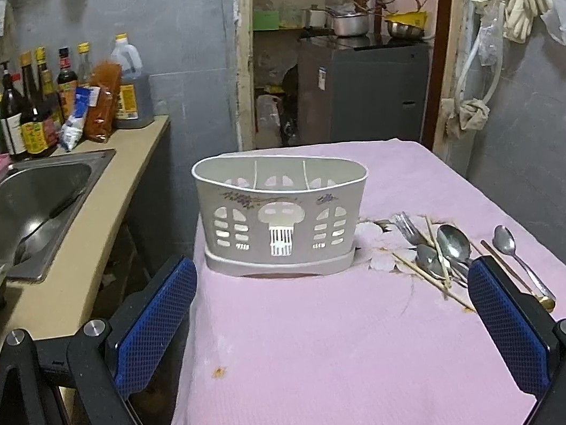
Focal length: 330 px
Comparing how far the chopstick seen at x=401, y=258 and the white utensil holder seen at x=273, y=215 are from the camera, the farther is the chopstick.
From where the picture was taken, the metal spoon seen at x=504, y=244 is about 40.4 centimeters away.
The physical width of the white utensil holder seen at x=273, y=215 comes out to 17.4 centimeters.
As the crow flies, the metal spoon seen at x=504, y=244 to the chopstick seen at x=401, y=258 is 15.3 centimeters.
